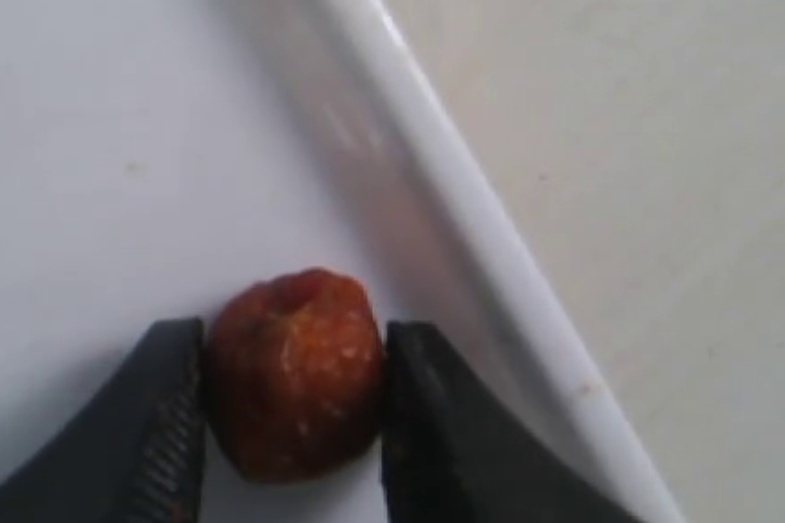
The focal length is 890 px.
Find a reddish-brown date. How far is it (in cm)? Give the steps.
Pixel: (297, 382)
Edge pixels: (272, 279), (317, 476)
Apparent size = √((317 - 272)² + (476 - 279)²) = 202 px
True size ≈ 2.5 cm
Depth = focal length · true size / apparent size = 890 · 2.5 / 202 = 11.0 cm
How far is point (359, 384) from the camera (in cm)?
10.4
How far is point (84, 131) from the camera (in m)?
0.120
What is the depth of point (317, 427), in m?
0.103
